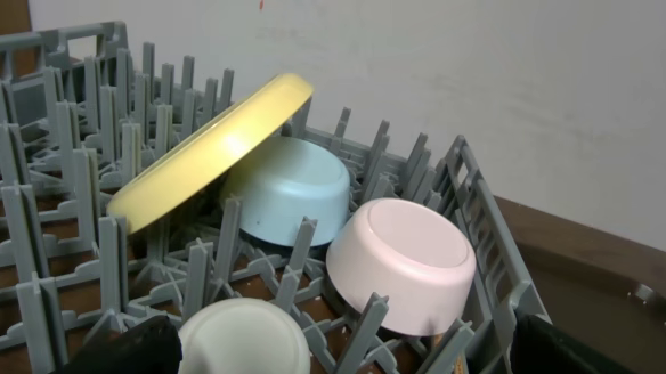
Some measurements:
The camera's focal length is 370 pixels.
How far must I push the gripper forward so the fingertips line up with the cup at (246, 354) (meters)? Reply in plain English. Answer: Along the tool axis, the cup at (246, 354) sits beyond the tool tip by 0.035 meters.
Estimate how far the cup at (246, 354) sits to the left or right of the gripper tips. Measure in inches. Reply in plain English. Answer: Measured sideways from the fingers, the position of the cup at (246, 354) is 1.4 inches left.
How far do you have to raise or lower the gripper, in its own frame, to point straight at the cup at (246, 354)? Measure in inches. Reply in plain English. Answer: The up/down offset of the cup at (246, 354) from the tool axis, in the gripper's frame, is 1.8 inches down.
